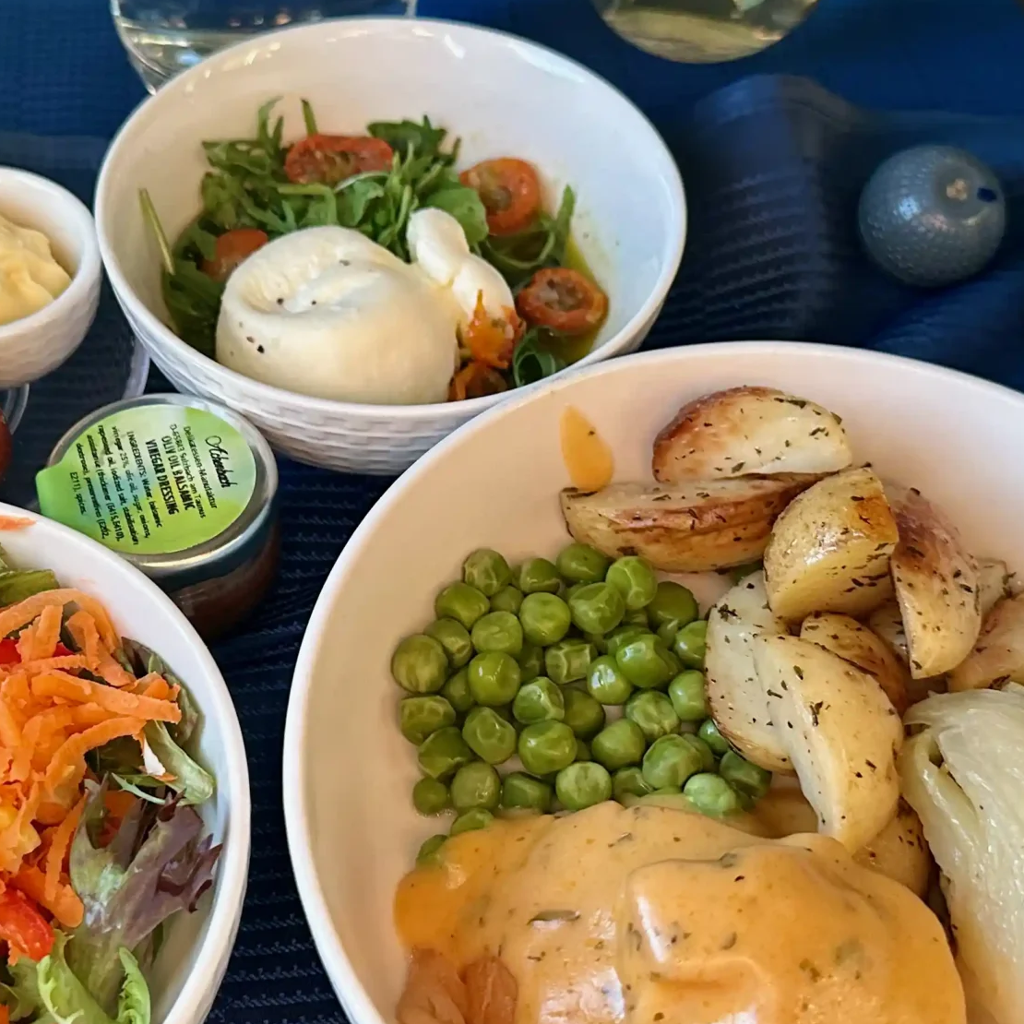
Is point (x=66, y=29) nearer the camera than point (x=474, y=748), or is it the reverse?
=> That's point (x=474, y=748).
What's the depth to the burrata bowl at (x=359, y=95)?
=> 43.5 centimetres or so.
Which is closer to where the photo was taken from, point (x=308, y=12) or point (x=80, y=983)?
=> It looks like point (x=80, y=983) is nearer.
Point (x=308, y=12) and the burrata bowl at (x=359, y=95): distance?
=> The distance is about 2.6 centimetres.
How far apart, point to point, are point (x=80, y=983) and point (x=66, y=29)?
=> My estimate is 26.0 centimetres.
